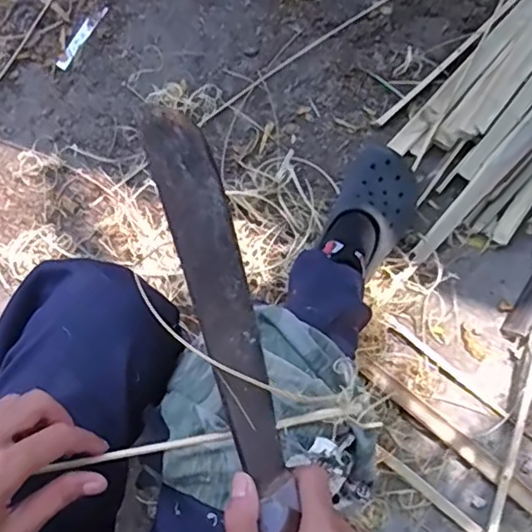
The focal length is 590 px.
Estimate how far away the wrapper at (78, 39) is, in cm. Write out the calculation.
Opposite edges: (102, 7), (59, 69)
Actual size ~ 13.9 cm
Size in pixels = sqrt((102 - 59)**2 + (69 - 7)**2) = 75 px
Distance from the camera = focal length * actual size / size in pixels = 590 * 13.9 / 75 = 109.3 cm
